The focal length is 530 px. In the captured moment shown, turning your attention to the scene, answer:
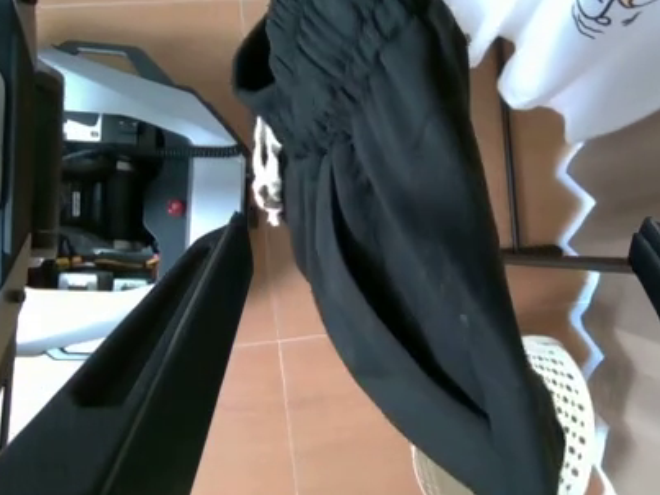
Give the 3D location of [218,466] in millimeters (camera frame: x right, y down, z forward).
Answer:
(-256, 512, 1271)

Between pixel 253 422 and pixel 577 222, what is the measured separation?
954 millimetres

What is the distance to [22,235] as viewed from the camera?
0.44m

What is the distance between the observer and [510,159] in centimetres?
130.6

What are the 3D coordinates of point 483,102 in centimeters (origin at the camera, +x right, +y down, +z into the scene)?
(38.7, -36.4, 129.7)

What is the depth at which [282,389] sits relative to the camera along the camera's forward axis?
1.28 metres

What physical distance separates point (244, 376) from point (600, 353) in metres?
0.88

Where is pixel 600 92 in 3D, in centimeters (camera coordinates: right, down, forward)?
(45.2, -26.1, 83.9)

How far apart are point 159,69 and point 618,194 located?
101.3 cm

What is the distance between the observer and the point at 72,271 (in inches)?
44.79

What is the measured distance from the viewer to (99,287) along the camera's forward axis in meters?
1.10

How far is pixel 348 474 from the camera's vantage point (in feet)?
4.22

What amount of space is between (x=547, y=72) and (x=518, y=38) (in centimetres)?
9.5

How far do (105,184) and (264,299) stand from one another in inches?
16.39

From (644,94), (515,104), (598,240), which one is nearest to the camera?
(644,94)

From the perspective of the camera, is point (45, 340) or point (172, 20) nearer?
point (45, 340)

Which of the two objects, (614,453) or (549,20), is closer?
(549,20)

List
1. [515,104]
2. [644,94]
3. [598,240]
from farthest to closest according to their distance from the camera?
[598,240], [515,104], [644,94]

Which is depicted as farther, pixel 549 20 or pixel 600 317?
pixel 600 317

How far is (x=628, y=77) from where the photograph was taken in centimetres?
74.8

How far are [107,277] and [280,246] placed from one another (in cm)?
36.8

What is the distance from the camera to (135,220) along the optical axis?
109.1 cm

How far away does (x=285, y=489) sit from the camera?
128.0cm
